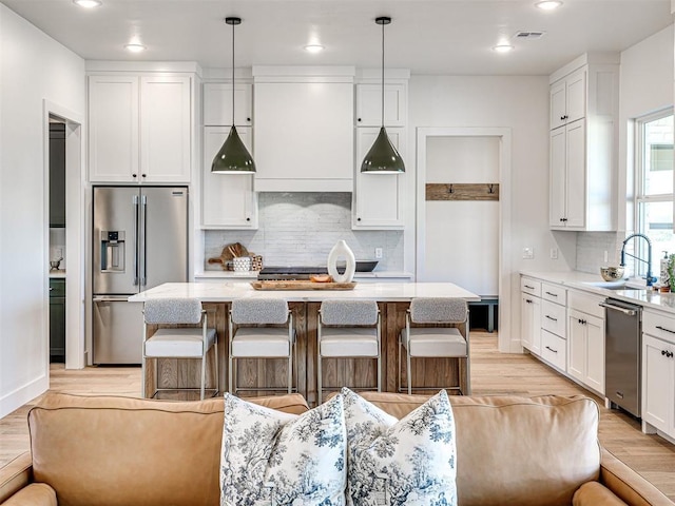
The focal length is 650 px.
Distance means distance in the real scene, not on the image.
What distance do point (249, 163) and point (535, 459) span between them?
3.83m

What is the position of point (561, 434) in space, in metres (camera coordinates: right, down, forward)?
(0.70, 0.57, 2.06)

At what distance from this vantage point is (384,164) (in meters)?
5.38

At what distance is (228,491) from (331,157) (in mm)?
4816

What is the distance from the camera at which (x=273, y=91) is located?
6363mm

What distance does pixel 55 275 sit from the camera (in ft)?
20.1

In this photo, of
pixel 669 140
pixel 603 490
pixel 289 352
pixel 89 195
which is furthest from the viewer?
pixel 89 195

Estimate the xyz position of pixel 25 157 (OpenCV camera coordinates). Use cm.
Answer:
(-232, -71, 488)

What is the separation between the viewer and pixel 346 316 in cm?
418

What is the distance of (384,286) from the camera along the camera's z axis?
16.7 ft

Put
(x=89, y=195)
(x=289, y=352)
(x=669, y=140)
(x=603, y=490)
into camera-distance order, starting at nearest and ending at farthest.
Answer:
(x=603, y=490) → (x=289, y=352) → (x=669, y=140) → (x=89, y=195)

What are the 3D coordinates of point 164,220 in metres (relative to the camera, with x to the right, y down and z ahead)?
(-1.64, -0.30, 6.17)

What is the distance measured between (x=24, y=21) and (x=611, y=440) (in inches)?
198

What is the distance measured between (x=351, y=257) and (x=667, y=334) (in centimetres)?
214

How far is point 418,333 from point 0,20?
11.7 feet

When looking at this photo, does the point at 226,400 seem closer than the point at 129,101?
Yes

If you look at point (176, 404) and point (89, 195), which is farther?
point (89, 195)

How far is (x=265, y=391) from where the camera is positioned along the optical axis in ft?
15.1

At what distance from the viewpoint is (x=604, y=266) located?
601 cm

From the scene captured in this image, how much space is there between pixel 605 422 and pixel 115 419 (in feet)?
11.6

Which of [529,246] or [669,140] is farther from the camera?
[529,246]

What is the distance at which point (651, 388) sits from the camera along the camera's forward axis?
409cm

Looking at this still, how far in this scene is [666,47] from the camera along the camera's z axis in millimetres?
4980
